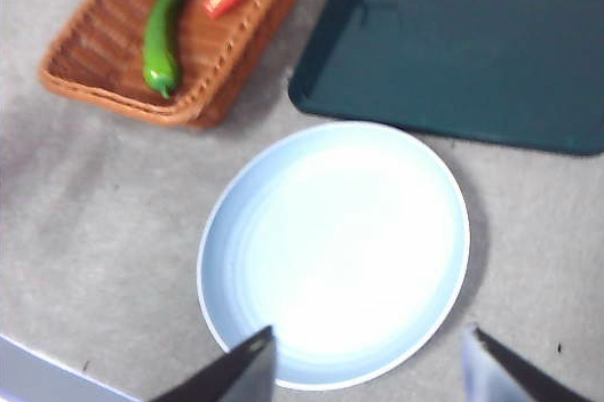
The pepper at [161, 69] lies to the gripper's left.
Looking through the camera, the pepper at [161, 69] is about 444 millimeters away.
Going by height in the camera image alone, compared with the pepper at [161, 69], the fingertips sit lower.
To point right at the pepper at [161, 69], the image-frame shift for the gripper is up.
